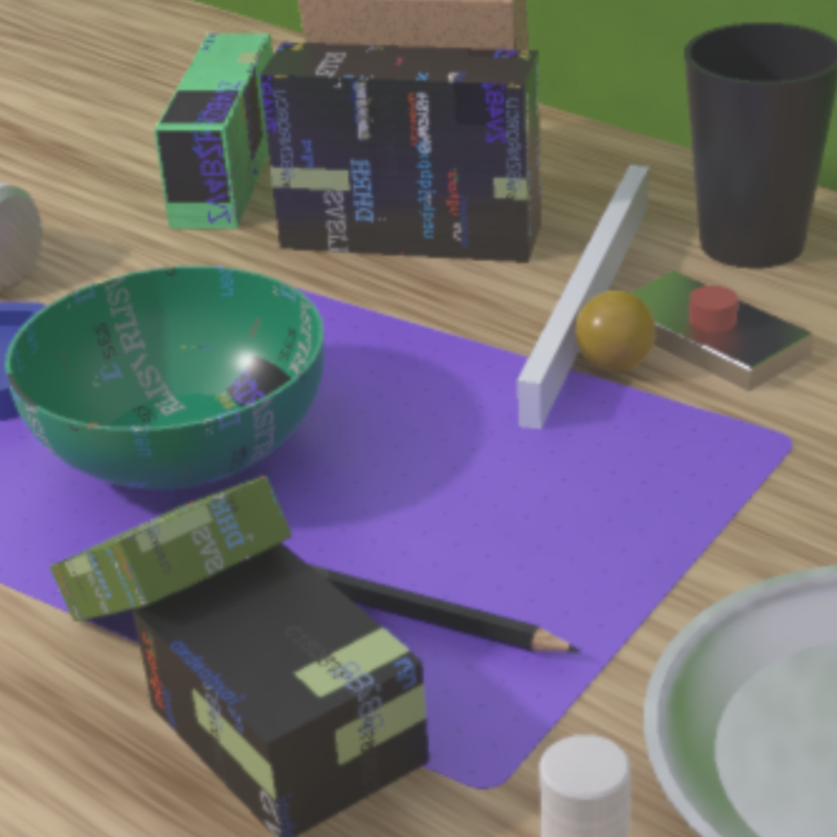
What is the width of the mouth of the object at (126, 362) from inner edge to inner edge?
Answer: 5 in.
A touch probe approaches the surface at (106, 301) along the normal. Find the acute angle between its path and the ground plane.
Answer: 6 degrees.
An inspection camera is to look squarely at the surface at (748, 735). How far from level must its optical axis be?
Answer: 90 degrees.
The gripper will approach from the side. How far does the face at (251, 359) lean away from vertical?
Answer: 44 degrees.
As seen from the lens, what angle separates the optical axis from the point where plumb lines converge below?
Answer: 57 degrees.
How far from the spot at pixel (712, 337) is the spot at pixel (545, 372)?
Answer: 4 in.
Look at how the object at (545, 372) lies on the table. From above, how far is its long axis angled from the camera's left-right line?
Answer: 72 degrees.
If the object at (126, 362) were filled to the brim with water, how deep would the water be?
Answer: 2 in.
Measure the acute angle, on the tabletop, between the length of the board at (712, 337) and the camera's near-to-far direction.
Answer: 39 degrees.
